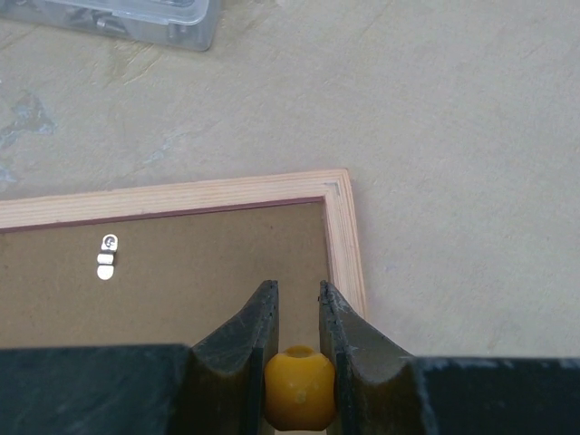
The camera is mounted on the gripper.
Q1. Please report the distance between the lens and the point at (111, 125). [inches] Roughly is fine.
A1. Its depth is about 9 inches.

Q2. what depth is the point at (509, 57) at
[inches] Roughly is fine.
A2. The point at (509, 57) sits about 10 inches away.

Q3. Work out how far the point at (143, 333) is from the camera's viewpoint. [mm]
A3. Somewhere near 207 millimeters.

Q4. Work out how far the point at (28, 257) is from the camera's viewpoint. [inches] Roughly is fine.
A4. Approximately 9 inches.

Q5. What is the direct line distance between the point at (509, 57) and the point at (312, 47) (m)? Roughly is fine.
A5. roughly 0.13 meters

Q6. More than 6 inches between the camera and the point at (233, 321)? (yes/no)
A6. no

